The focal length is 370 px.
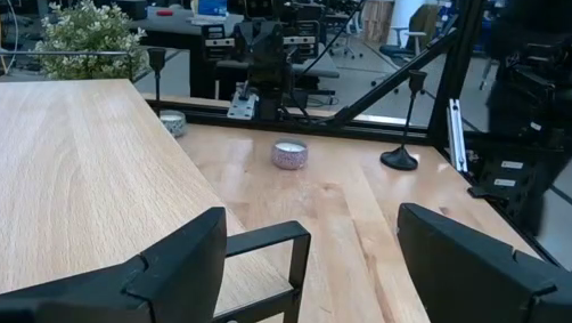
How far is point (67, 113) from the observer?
342 mm

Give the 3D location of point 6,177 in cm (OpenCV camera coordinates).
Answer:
(-18.0, 1.0, 23.0)

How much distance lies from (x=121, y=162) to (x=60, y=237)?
0.298ft

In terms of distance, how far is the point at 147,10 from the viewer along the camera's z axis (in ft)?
4.080

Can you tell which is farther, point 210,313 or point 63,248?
point 63,248

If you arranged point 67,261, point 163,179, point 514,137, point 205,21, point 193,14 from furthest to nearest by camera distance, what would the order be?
point 193,14 → point 205,21 → point 514,137 → point 163,179 → point 67,261

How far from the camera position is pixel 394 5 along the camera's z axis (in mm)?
4497

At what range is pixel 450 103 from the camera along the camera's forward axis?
0.744 metres

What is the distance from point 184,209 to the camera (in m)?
0.221

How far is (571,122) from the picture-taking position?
773mm

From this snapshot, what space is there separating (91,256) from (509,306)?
175 mm

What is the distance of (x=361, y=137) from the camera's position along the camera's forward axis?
2.550ft

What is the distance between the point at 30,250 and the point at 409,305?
33.1cm

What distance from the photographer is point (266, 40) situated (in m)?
0.542

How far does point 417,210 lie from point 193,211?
15.2 centimetres

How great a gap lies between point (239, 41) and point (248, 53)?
0.094 feet

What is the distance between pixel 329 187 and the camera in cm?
57.5

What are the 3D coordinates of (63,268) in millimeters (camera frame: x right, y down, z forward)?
(-103, 49, 166)

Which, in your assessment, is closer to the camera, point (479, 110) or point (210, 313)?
point (210, 313)

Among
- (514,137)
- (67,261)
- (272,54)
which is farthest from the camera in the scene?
(514,137)

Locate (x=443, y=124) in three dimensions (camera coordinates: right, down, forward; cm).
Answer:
(32.6, -7.6, 77.0)

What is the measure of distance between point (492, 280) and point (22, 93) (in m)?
0.458

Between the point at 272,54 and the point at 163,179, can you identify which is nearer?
the point at 163,179
